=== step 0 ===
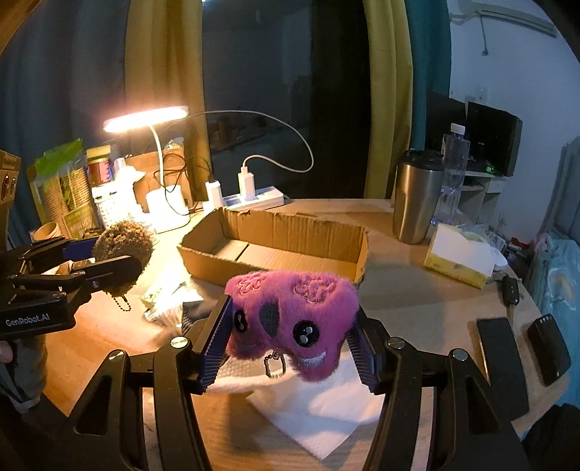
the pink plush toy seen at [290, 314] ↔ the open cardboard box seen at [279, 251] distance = 11.7 inches
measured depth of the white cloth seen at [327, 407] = 6.4 inches
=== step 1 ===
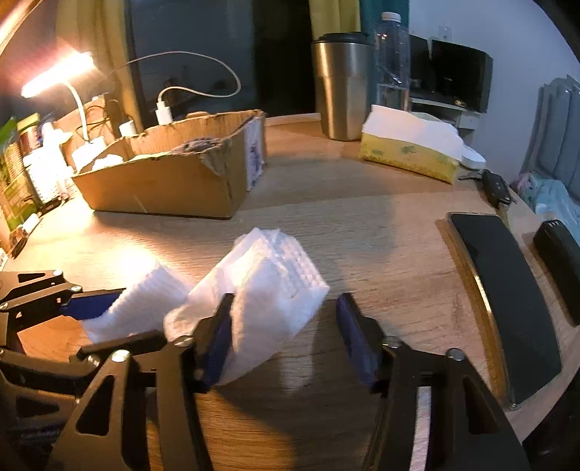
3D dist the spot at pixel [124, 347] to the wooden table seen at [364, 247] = 6.6 inches
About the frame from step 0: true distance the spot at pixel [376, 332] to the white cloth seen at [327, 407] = 5.7 inches
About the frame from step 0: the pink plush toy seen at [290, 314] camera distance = 3.7 inches
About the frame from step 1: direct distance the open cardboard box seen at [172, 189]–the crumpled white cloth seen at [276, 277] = 5.2 inches
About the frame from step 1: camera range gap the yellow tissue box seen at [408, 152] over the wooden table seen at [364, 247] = 2.2 inches
